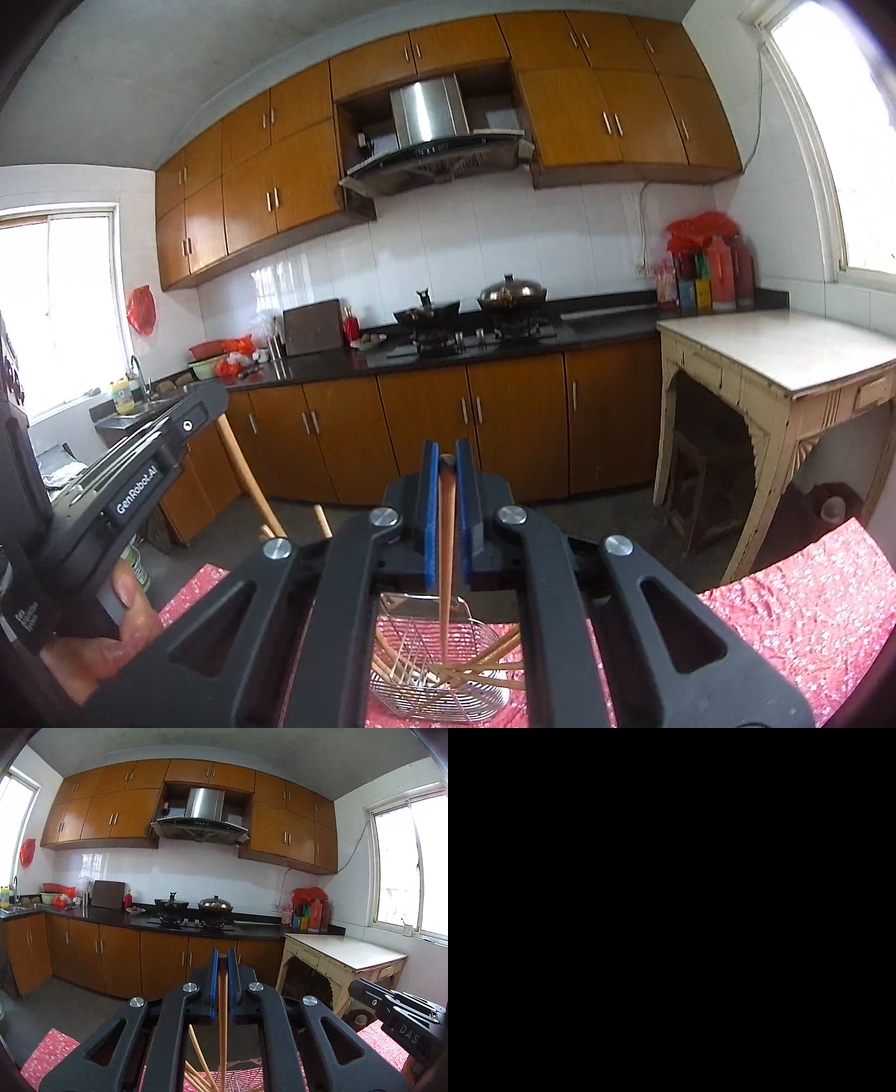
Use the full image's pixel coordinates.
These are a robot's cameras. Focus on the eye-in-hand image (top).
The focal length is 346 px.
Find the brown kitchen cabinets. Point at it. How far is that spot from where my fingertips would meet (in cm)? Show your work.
Where the fingertips would meet: at (449, 460), depth ≈ 12.9 cm
Brown kitchen cabinets: at (424, 425), depth ≈ 138.6 cm
Forward = object depth - fingertip depth = 138.6 - 12.9 = 125.7 cm
Right of the fingertips ≈ -8.9 cm
Down from the fingertips ≈ 21.0 cm
Total distance = sqrt(forward^2 + right^2 + down^2) = sqrt(125.7^2 + (-8.9)^2 + 21.0^2) = 127.8 cm
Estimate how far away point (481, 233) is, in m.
1.678
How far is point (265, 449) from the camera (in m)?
1.597
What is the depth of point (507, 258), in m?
1.689
